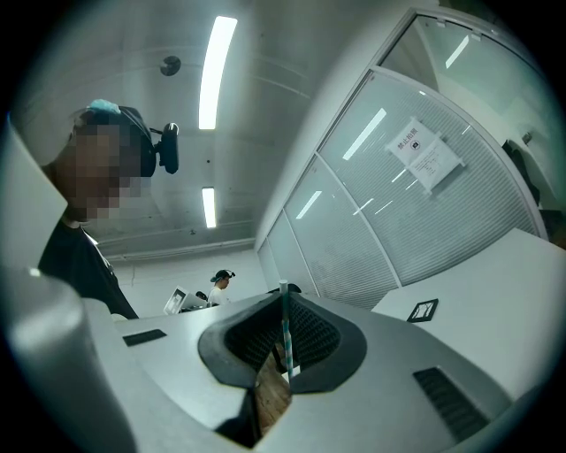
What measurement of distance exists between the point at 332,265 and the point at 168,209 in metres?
3.895

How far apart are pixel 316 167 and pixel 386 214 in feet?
3.235

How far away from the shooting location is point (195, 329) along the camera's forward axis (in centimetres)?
5.4

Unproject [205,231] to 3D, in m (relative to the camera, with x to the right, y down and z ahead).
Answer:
(-2.158, 0.106, 3.322)

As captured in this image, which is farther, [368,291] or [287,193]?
[287,193]

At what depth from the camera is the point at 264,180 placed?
3.098 m

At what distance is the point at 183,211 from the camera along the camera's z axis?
3.010m

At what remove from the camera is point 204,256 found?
137.86 inches

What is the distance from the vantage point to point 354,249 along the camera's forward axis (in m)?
1.224

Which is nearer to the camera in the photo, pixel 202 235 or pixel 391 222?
pixel 391 222

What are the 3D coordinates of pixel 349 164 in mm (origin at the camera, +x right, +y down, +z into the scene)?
(628, -616, 1154)

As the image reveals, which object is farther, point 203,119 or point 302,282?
point 302,282

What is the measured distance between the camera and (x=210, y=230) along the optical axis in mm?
3371

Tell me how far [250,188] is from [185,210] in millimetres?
1845

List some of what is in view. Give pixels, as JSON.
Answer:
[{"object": "straw", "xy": [285, 330]}]

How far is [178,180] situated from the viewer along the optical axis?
2.358 m

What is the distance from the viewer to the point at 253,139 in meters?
2.244

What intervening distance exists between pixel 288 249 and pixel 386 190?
1774mm
